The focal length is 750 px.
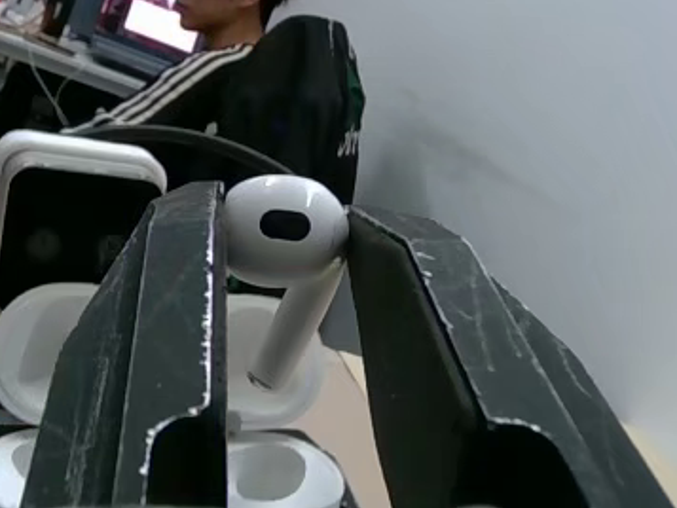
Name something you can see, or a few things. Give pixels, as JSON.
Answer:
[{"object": "seated person", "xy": [228, 42]}]

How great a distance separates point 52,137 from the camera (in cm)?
18.3

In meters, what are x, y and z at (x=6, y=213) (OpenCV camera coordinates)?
(-0.082, -0.010, 0.176)

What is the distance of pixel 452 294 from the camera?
0.075 m

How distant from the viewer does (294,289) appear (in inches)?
4.73

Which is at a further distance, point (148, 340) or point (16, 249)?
point (16, 249)

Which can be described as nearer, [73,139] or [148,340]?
[148,340]

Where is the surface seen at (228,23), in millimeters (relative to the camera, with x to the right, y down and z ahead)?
(-196, -413, 1296)

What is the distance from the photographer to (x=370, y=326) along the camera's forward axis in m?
0.097

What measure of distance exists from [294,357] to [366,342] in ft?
0.110

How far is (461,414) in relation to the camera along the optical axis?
0.066 metres

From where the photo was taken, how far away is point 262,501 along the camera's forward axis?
0.412 ft

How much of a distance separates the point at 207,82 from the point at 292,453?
3.610ft

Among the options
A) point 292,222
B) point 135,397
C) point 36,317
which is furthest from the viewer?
point 36,317

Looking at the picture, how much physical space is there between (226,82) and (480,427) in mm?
1149

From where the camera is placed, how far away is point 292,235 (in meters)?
0.100

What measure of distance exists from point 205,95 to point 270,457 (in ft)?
3.616

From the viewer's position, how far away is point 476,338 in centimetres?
7.0
